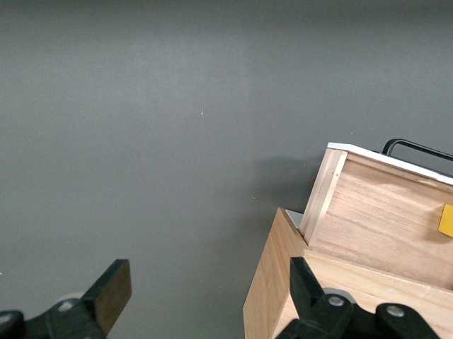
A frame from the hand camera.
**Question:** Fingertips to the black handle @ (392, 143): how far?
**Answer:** 14.6 inches.

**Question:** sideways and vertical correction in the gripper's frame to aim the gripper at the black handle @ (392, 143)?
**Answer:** Right 10.1 inches, up 3.3 inches.

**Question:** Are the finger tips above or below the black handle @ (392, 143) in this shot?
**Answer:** Below.

